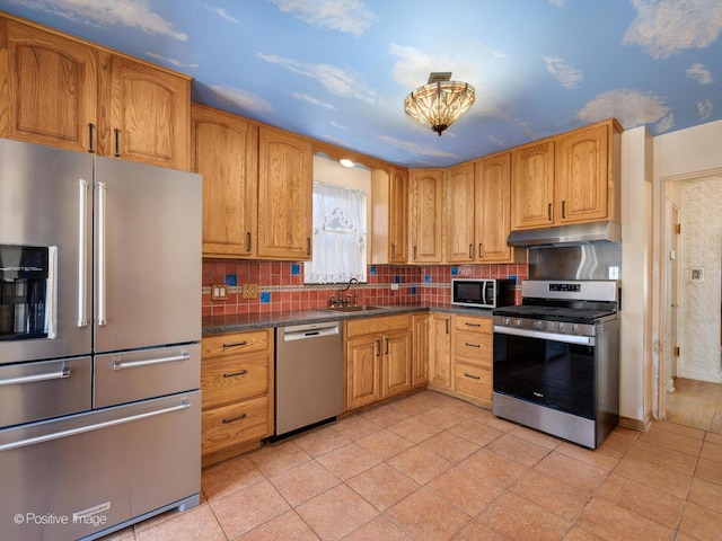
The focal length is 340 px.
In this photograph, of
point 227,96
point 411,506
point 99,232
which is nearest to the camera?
point 99,232

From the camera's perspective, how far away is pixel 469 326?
3203 millimetres

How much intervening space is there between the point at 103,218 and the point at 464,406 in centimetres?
310

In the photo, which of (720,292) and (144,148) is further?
(720,292)

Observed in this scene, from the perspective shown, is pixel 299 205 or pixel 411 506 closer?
pixel 411 506

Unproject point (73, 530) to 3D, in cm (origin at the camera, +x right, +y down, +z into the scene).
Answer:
(-126, 114, 149)

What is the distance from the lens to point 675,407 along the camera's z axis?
3109 mm

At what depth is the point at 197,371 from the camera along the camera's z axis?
1.83m

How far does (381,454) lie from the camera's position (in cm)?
234

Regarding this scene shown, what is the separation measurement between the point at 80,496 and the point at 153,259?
1093 millimetres

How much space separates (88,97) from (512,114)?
2598 mm

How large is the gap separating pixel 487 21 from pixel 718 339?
4.43m

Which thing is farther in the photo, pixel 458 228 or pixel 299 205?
pixel 458 228

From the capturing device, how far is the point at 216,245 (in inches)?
94.5

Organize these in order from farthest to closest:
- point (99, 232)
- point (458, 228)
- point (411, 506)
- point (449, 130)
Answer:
1. point (458, 228)
2. point (449, 130)
3. point (411, 506)
4. point (99, 232)

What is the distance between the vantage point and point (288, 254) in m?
2.79

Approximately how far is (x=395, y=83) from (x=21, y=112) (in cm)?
189

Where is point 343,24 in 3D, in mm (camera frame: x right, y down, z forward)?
(-82, -1153, 1588)

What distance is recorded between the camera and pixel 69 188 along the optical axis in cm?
148

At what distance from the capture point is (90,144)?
5.66ft

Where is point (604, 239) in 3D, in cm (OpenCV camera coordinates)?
(182, -23, 254)

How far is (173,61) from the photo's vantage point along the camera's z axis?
1.87 metres

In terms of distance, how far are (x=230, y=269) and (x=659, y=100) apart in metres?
3.28
